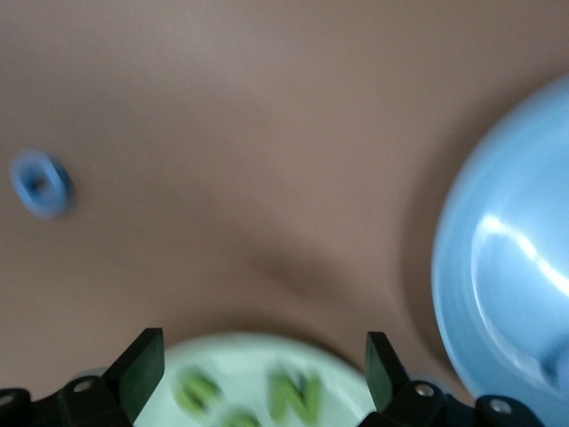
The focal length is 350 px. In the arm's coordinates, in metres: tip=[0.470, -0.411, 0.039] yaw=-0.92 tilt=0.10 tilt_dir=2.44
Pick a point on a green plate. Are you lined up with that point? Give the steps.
Green plate: at (250, 355)
Where the gripper would land: (276, 315)
Error right in the image: about -0.014 m
Error up in the image: about -0.020 m
Image right, in the arm's axes = (cos(yaw), sin(yaw)) = (cos(-0.92), sin(-0.92)) = (0.606, -0.796)
Image up, in the arm's axes = (-sin(yaw), cos(yaw)) = (0.796, 0.606)
Move = error right * image right + error up * image up = -0.014 * (0.606, -0.796) + (-0.020) * (0.796, 0.606) = (-0.024, -0.001) m
Target = tip + move = (0.470, -0.411) + (-0.024, -0.001) = (0.446, -0.412) m
Distance to move = sqrt((-0.024)^2 + (-0.001)^2) = 0.024 m
Lined up (within 0.02 m)? 0.024 >= 0.02, so no
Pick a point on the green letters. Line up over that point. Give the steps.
Green letters: at (299, 397)
Where the gripper would land: (276, 315)
Error right in the image: about 0.013 m
Error up in the image: about -0.047 m
Image right, in the arm's axes = (cos(yaw), sin(yaw)) = (cos(-0.92), sin(-0.92)) = (0.606, -0.796)
Image up, in the arm's axes = (-sin(yaw), cos(yaw)) = (0.796, 0.606)
Move = error right * image right + error up * image up = 0.013 * (0.606, -0.796) + (-0.047) * (0.796, 0.606) = (-0.030, -0.039) m
Target = tip + move = (0.470, -0.411) + (-0.030, -0.039) = (0.440, -0.450) m
Distance to move = sqrt((-0.030)^2 + (-0.039)^2) = 0.049 m
Lined up already (within 0.02 m)? 0.049 >= 0.02, so no
